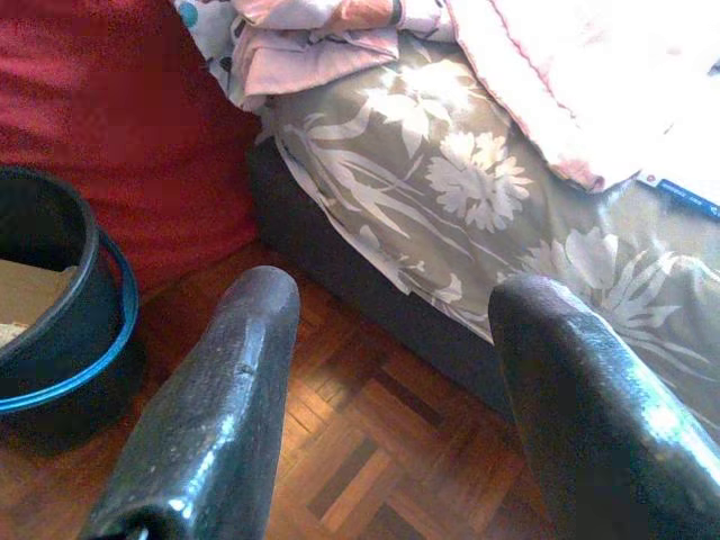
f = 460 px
[request] which one closer to camera, pixel [316, 160] or pixel [595, 32]?
[A] pixel [316, 160]
[B] pixel [595, 32]
[reply] [B] pixel [595, 32]
[request] Using depth, how far is pixel [496, 183] from pixel [462, 451]?
[A] 0.421 metres
[B] 0.812 metres
[reply] [A] 0.421 metres
[request] Distance from pixel [329, 199] to pixel [595, 32]?
[A] 0.343 metres
[B] 1.897 metres
[C] 0.607 metres
[D] 1.073 metres
[reply] [A] 0.343 metres
[request] How much is the distance from pixel [294, 57] to pixel [466, 314]?
[A] 0.235 metres
[B] 0.348 metres
[C] 0.516 metres
[D] 0.764 metres
[reply] [B] 0.348 metres
